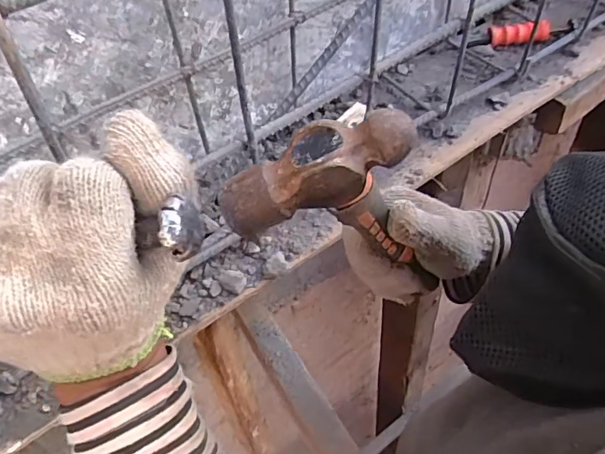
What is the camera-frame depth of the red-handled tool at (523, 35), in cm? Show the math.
Edge pixels: (469, 41), (574, 29)
Actual size across the view ≈ 16.7 cm
Size in pixels = √((574 - 469)² + (41 - 29)²) = 106 px
Focal length ≈ 510 px
Depth = focal length · actual size / size in pixels = 510 · 16.7 / 106 = 80.3 cm
